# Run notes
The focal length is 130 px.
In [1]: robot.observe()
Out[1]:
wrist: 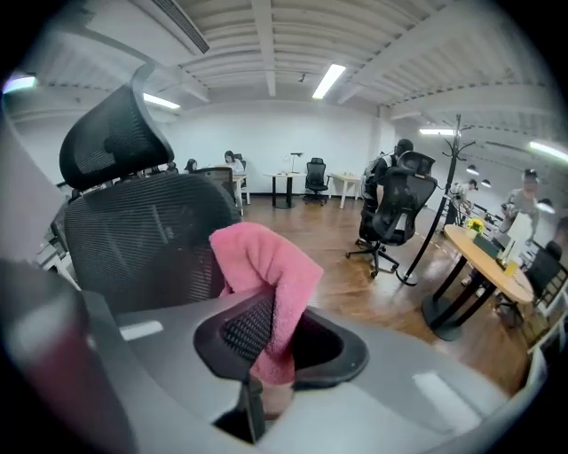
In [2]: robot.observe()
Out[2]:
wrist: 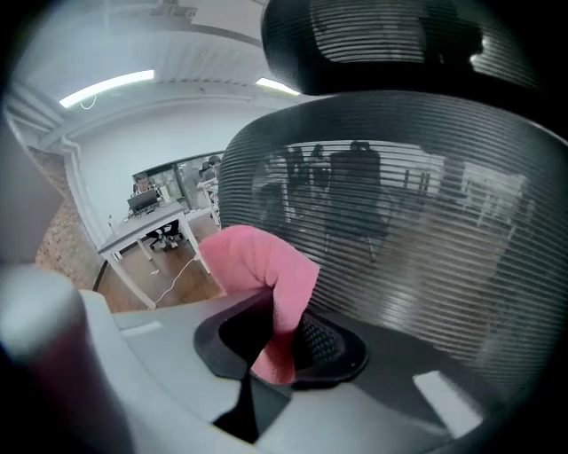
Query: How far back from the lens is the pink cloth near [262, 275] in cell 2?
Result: I'd say 10.1 centimetres.
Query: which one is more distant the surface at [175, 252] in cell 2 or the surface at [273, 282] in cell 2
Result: The surface at [175, 252] in cell 2, by depth.
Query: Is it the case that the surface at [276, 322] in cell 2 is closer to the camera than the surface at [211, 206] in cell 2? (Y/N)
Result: Y
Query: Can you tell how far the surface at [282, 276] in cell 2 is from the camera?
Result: Roughly 9.7 centimetres from the viewpoint.
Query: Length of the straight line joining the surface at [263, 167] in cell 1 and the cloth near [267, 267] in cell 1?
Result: About 364.9 centimetres apart.
